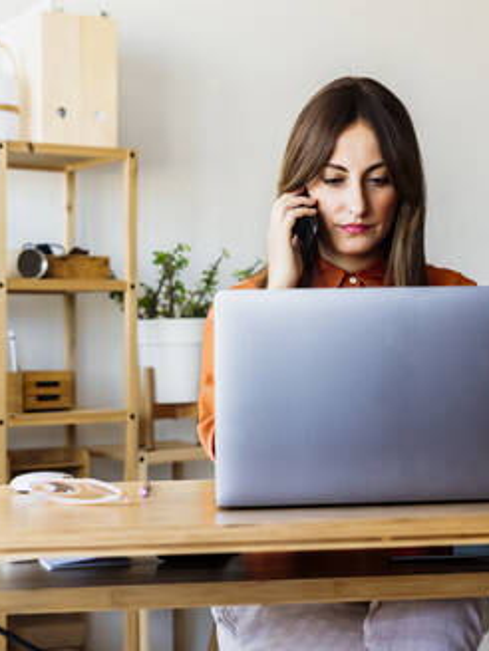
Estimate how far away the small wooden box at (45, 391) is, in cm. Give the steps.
Opposite edges: (7, 391), (75, 390)
True size: about 16.6 cm
Apparent size = sqrt((75 - 7)^2 + (391 - 390)^2) = 68 px
Focal length: about 1090 px
Depth = focal length * true size / apparent size = 1090 * 16.6 / 68 = 266.1 cm
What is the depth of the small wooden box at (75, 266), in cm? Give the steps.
Opposite edges: (48, 266), (110, 266)
True size: about 15.2 cm
Apparent size = 110 - 48 = 62 px
Depth = focal length * true size / apparent size = 1090 * 15.2 / 62 = 267.2 cm
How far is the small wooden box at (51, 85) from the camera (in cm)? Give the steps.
Opposite edges: (53, 7), (53, 143)
True size: about 32.6 cm
Apparent size = 143 - 7 = 136 px
Depth = focal length * true size / apparent size = 1090 * 32.6 / 136 = 261.3 cm
